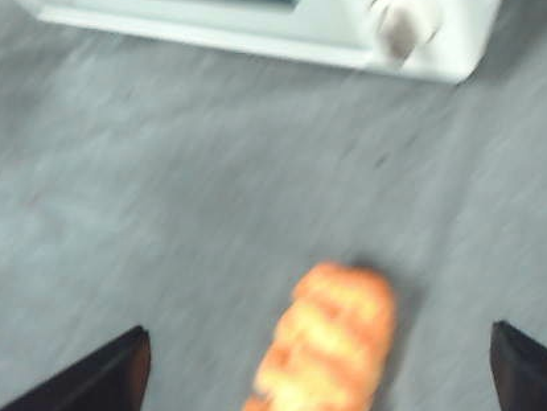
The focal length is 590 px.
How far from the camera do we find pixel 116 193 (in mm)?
430

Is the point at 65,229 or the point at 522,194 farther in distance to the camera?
the point at 65,229

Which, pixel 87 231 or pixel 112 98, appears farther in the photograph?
pixel 112 98

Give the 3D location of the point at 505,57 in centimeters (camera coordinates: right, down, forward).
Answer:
(14.5, -9.3, 36.4)

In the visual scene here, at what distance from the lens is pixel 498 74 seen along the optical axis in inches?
14.21

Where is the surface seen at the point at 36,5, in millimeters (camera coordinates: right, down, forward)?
(-186, -158, 487)

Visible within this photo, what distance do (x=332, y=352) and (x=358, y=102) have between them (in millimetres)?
173

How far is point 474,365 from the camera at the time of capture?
0.299 meters

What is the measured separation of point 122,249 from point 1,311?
0.309 feet

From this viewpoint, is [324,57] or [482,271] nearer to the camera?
[482,271]

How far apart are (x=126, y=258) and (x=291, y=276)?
0.388 ft

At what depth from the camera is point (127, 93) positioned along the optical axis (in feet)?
1.537

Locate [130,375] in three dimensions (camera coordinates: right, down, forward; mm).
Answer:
(-26, 31, 113)

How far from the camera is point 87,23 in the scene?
48.5 centimetres

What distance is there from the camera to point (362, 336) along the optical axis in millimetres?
297

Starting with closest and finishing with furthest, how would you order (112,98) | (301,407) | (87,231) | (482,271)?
(301,407) → (482,271) → (87,231) → (112,98)

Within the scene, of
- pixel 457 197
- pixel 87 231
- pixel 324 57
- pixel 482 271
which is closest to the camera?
pixel 482 271

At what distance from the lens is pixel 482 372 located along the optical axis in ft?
0.970

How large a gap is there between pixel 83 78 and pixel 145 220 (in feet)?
0.500

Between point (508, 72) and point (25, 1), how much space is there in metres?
0.370

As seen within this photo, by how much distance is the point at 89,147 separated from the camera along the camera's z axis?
459 millimetres

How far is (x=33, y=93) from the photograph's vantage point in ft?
1.660

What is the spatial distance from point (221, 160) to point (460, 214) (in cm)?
16.5
